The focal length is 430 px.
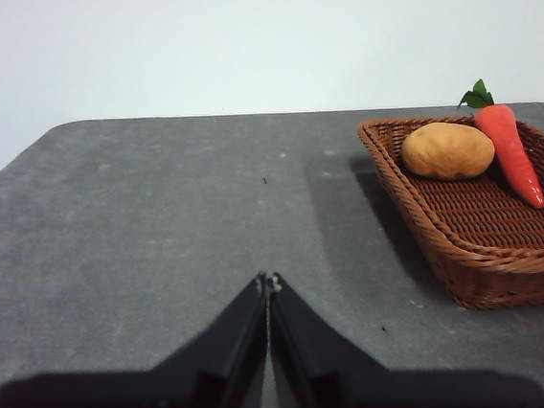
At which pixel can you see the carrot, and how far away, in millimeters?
(512, 151), 449 millimeters

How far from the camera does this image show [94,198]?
0.480 metres

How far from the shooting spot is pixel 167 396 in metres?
0.053

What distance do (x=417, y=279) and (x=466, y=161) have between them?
0.168 metres

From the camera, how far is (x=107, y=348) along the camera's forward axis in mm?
293

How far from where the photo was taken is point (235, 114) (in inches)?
29.81

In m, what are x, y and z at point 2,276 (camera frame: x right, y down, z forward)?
(-0.223, 0.060, 0.360)

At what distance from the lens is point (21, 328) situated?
12.17 inches

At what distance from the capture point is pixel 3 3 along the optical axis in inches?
25.48

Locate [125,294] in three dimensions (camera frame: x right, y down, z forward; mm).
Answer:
(-114, 71, 340)

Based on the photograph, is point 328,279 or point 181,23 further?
point 181,23

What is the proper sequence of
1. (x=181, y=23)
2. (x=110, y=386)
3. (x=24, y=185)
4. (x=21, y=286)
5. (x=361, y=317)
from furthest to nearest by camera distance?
(x=181, y=23) → (x=24, y=185) → (x=21, y=286) → (x=361, y=317) → (x=110, y=386)

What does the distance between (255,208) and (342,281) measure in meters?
0.143

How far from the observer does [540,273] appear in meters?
0.268

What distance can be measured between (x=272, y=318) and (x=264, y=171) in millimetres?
438

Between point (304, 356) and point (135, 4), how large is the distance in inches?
27.74

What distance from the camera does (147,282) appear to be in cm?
35.3
